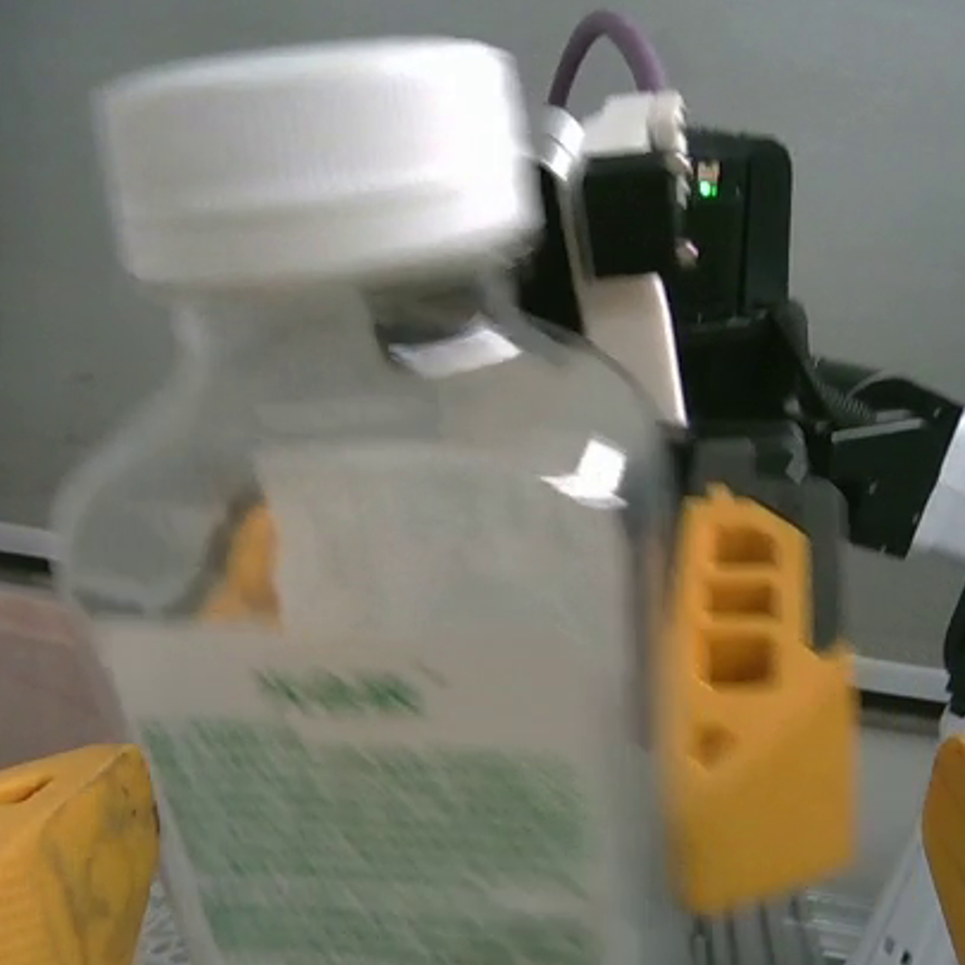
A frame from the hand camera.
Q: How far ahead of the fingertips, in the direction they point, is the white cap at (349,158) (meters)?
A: 0.013 m.
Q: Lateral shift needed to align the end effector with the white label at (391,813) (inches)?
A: 0.6 in left.
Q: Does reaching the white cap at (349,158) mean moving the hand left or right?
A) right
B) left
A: B
